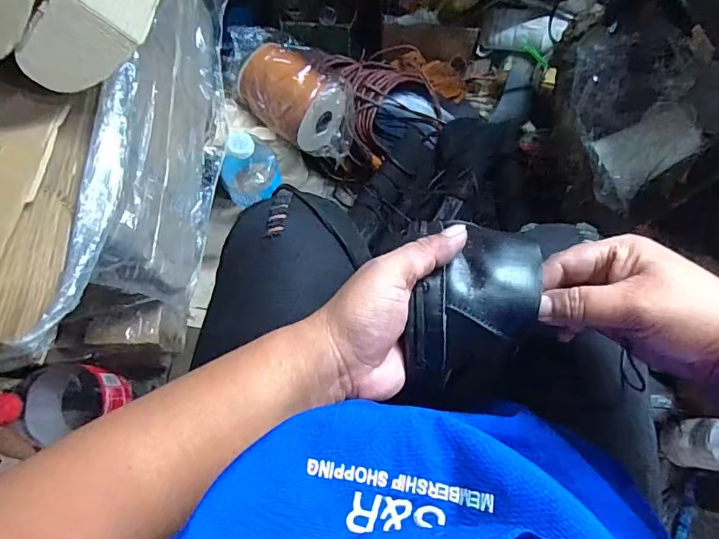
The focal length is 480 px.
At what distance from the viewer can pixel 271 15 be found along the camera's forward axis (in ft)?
2.688

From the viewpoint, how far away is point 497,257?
303mm

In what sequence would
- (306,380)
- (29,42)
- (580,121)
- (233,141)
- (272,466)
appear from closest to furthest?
(272,466) < (306,380) < (29,42) < (580,121) < (233,141)

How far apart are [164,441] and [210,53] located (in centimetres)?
51.3

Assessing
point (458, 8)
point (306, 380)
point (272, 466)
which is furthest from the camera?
point (458, 8)

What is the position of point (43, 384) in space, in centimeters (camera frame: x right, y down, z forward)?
(-37.3, 13.5, 57.1)

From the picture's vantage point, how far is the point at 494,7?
2.787ft

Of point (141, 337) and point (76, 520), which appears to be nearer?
point (76, 520)

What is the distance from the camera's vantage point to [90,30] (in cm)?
34.0

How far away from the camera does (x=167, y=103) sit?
550mm

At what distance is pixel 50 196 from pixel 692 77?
1.994ft

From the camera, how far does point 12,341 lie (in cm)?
34.1

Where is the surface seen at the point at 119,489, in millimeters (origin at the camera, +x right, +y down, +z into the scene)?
(-110, 101, 221)

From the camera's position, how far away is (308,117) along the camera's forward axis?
69.9 centimetres

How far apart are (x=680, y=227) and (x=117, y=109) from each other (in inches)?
22.20

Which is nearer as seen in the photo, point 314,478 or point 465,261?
point 314,478

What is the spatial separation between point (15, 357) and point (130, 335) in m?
0.223

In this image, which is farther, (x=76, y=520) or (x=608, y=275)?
(x=608, y=275)

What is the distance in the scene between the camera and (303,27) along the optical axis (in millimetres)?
863

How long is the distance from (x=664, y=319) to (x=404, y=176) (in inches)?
22.84

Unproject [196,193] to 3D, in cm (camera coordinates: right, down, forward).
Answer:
(-19.6, -9.2, 58.3)

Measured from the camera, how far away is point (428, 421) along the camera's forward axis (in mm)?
226

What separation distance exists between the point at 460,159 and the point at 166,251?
473 millimetres
